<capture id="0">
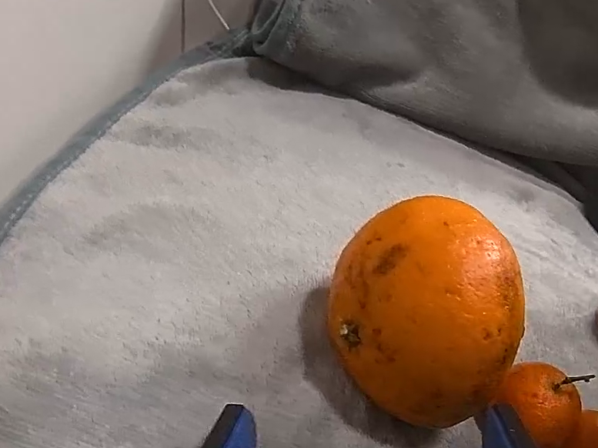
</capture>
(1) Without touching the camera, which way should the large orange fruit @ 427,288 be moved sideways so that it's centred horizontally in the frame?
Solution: left
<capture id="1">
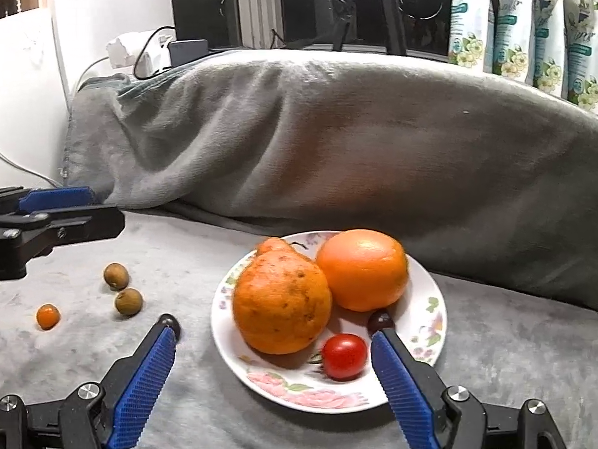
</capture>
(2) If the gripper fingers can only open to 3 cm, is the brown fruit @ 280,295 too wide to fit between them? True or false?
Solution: true
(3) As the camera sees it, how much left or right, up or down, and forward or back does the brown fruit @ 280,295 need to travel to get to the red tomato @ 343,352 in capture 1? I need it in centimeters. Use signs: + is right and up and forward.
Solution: 4.2, -3.9, 0.4
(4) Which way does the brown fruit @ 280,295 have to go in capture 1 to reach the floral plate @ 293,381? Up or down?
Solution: down
